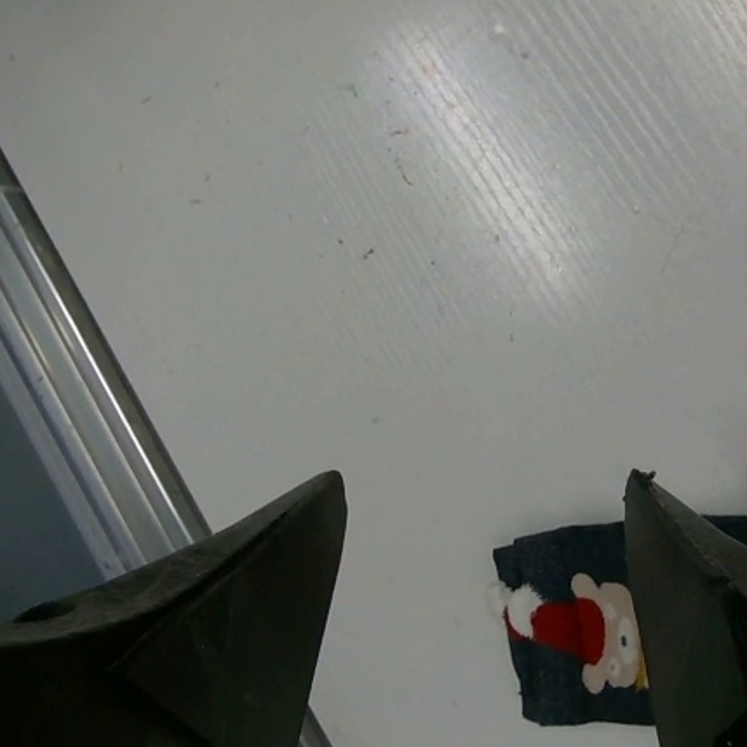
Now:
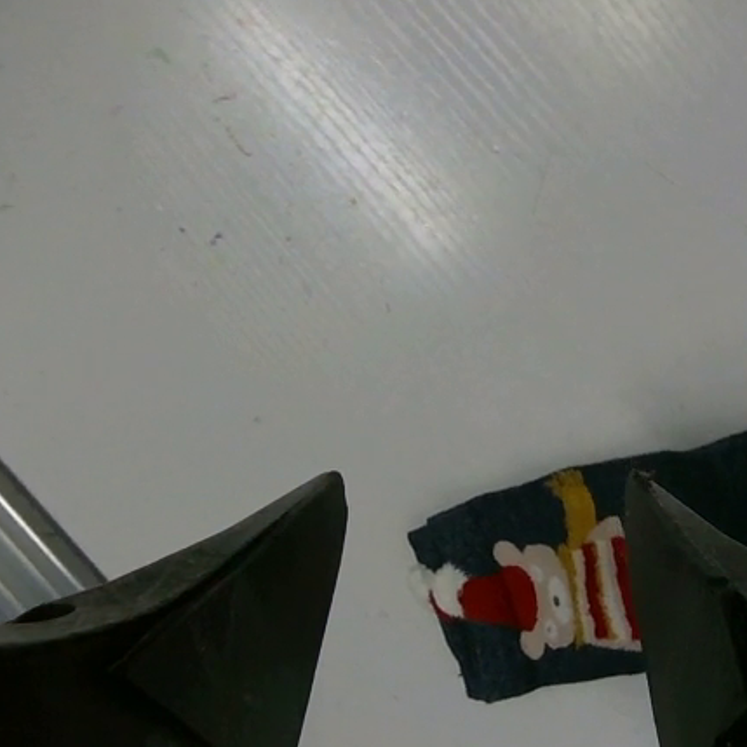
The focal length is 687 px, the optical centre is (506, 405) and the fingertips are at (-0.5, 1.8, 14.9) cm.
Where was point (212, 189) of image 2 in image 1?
[373, 210]
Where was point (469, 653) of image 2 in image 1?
[531, 674]
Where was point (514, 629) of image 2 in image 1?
[578, 660]
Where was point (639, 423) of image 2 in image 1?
[733, 484]
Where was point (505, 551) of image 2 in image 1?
[583, 583]
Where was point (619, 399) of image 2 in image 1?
[717, 457]
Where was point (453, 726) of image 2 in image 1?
[504, 742]
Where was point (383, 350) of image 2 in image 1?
[500, 377]
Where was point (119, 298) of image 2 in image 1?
[275, 294]
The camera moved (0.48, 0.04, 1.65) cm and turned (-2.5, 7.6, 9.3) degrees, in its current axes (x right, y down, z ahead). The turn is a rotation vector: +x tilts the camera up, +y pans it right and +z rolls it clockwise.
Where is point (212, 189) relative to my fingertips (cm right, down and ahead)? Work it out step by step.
In image 1: (373, 210)
Lens distortion: small, but there's too little parallax to triangulate reliably
Depth by eye ≈ 26.3 cm
Right of the camera = (x - centre x) · depth / focal length = (212 - 506) · 26.3 / 687 = -11.3 cm
Down from the camera = (y - centre y) · depth / focal length = (189 - 405) · 26.3 / 687 = -8.3 cm
Offset = (right, down, depth) - fingertips = (-11.3, -8.3, 26.3) - (-0.5, 1.8, 14.9) = (-10.8, -10.1, 11.4) cm
Would closing now pinch that exact spot? no
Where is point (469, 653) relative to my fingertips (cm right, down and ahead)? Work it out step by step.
In image 1: (531, 674)
Lens distortion: small
With the camera's turn undone = (531, 674) rotated by (2.5, -7.6, -9.3) degrees = (481, 640)
Disparity in y = 640 - 653 = -13 px
Pixels from centre = 640 - 405 = 235 px
Depth = (focal length · move down - pixels from centre · move ahead) / disparity = (687 · 0.04 - 235 · 1.65) / (-13) = (27.48 - 387.75) / (-13) = -360.27 / (-13) = 27.7 cm
Right of the camera = (x - centre x) · depth / focal length = (469 - 506) · 27.7 / 687 = -1.5 cm
Down from the camera = (y - centre y) · depth / focal length = (653 - 405) · 27.7 / 687 = 10.0 cm
Offset = (right, down, depth) - fingertips = (-1.5, 10.0, 27.7) - (-0.5, 1.8, 14.9) = (-1.0, 8.2, 12.8) cm
Would closing now pinch that exact spot? no
